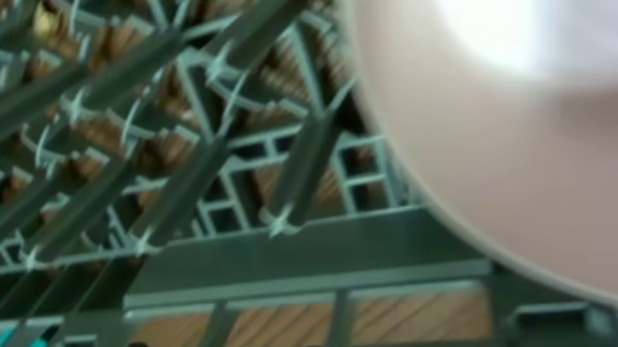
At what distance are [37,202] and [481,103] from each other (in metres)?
0.217

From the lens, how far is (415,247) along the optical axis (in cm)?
23.7

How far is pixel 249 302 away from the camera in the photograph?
0.787 ft

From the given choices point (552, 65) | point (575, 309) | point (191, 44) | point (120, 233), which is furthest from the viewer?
point (120, 233)

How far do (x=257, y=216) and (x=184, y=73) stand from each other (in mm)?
78

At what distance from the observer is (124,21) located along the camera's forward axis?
243 mm

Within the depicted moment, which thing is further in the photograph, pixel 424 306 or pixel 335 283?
pixel 424 306

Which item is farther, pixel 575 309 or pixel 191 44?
pixel 191 44

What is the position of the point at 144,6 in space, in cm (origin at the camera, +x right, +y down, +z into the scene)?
(-7.3, -7.5, 24.2)

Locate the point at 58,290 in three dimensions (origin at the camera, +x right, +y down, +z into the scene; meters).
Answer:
(-0.134, 0.063, 0.285)

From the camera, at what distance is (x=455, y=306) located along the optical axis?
0.947 feet

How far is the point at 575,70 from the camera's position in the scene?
0.709ft

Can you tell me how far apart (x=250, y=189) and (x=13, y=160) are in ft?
0.432

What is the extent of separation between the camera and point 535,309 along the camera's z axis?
19.2 cm

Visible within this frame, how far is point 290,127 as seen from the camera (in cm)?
25.2

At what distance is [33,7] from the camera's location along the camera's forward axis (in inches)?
9.81

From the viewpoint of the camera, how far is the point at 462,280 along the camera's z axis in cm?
21.4

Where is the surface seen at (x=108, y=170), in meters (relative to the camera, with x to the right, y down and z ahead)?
(-0.100, -0.001, 0.270)

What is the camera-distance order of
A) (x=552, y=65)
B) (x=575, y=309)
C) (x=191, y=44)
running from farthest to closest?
(x=191, y=44) > (x=552, y=65) > (x=575, y=309)

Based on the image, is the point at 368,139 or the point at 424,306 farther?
the point at 424,306

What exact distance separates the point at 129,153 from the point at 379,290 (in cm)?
13.7

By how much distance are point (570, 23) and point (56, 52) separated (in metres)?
0.217

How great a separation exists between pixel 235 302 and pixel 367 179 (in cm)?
7.9
